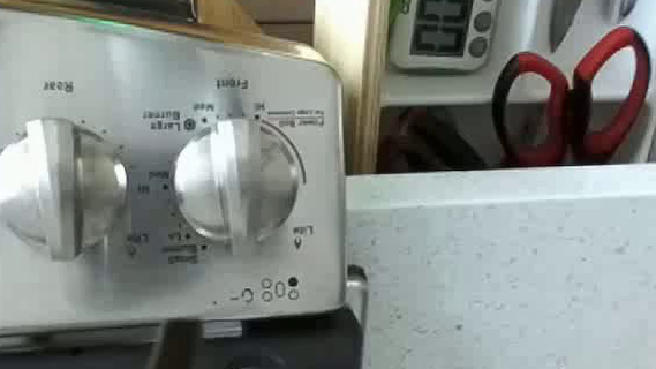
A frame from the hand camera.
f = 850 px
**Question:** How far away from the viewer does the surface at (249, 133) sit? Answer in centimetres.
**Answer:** Somewhere near 34.0 centimetres.

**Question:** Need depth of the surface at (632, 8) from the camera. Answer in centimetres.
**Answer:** Maybe 54.6 centimetres.

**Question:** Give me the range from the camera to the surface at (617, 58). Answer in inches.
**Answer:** It's about 21.2 inches away.

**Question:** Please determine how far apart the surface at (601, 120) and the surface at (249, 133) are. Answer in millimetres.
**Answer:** It comes to 289 millimetres.

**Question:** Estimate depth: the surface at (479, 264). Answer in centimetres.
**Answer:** About 41.5 centimetres from the camera.

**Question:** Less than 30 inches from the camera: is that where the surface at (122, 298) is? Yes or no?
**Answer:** yes

